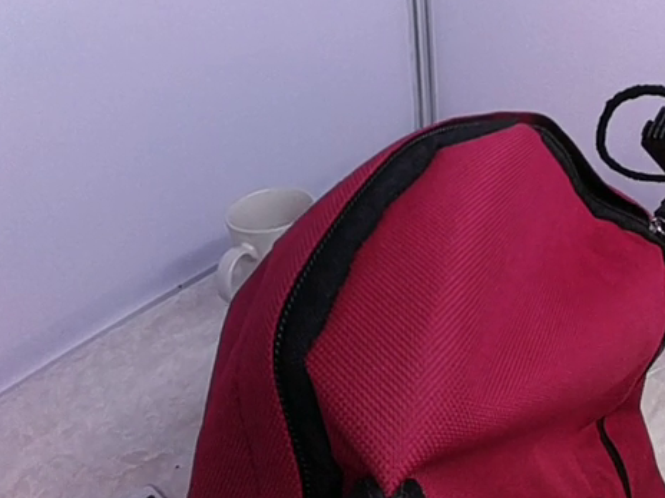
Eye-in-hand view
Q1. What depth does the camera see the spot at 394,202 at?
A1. 12.4 centimeters

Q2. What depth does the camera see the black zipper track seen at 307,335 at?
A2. 10.3 centimeters

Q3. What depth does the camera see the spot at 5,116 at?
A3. 45.4 centimeters

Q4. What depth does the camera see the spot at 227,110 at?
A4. 64.6 centimeters

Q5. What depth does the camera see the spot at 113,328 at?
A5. 59.8 centimeters

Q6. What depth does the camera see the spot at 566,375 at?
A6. 13.4 centimeters

